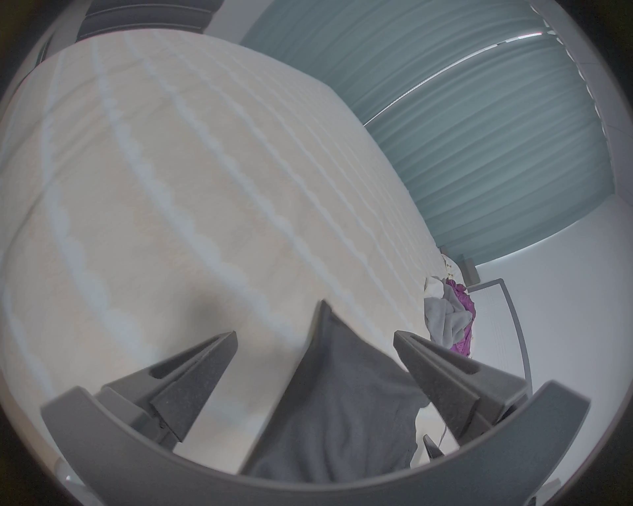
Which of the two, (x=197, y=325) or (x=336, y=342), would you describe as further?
(x=336, y=342)

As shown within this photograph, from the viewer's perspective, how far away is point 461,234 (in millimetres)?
1309

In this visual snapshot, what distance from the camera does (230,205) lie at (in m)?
0.137

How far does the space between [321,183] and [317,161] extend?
0.179ft

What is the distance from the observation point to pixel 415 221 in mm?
763

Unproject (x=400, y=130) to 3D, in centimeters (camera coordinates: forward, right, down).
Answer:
(106.7, 65.5, -95.7)

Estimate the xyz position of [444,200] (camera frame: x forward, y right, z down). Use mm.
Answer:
(1224, 1102, -456)

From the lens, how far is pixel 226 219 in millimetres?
131

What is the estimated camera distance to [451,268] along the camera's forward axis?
108.5cm

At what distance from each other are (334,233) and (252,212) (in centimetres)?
11.5

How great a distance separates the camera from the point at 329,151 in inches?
12.93

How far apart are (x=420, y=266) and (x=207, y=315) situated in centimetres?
58.5

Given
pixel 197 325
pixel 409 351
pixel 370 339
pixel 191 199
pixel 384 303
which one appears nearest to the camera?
pixel 409 351

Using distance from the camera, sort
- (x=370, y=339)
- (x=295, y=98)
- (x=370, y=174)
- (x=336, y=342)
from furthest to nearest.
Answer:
(x=370, y=174), (x=295, y=98), (x=370, y=339), (x=336, y=342)

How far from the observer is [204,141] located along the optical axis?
13.5cm

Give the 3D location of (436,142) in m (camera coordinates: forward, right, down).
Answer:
(1.002, 0.922, -0.851)

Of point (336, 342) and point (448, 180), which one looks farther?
point (448, 180)

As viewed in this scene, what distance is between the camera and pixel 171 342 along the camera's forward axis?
0.251ft

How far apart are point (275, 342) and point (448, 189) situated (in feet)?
5.414

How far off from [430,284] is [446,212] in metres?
1.238

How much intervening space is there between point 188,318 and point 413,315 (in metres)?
0.402

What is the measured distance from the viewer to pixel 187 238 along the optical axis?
0.104m

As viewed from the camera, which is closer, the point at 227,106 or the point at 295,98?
the point at 227,106
